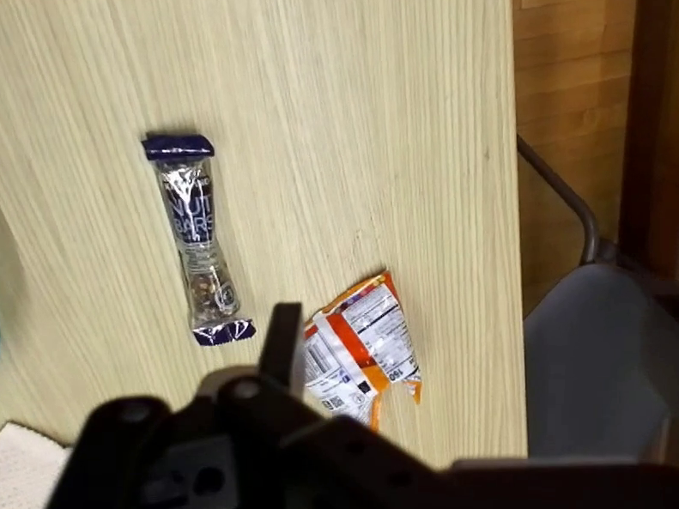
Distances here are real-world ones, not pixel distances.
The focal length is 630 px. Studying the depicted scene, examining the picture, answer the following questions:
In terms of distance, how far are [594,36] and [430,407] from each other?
1.033m

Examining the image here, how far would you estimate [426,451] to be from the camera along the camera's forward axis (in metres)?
0.628

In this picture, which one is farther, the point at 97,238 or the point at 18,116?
the point at 97,238

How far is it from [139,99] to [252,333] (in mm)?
192

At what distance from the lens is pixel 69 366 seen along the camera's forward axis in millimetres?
472

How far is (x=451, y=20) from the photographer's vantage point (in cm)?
46.1

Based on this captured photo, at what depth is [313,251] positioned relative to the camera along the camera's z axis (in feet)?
1.640

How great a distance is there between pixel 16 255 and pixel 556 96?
1189 millimetres

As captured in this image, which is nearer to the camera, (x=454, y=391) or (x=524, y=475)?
(x=524, y=475)

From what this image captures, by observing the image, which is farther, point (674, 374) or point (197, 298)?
point (197, 298)

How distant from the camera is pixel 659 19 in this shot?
1250 millimetres

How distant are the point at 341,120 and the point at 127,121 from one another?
149mm

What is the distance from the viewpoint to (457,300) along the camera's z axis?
566mm

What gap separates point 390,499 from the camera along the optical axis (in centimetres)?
7.8

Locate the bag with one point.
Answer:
(362, 348)

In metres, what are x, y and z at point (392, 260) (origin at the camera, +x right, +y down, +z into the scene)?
(0.045, 0.005, 0.526)

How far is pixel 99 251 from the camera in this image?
44.5cm

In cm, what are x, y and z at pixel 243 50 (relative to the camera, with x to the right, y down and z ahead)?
(-6.5, -13.8, 42.3)
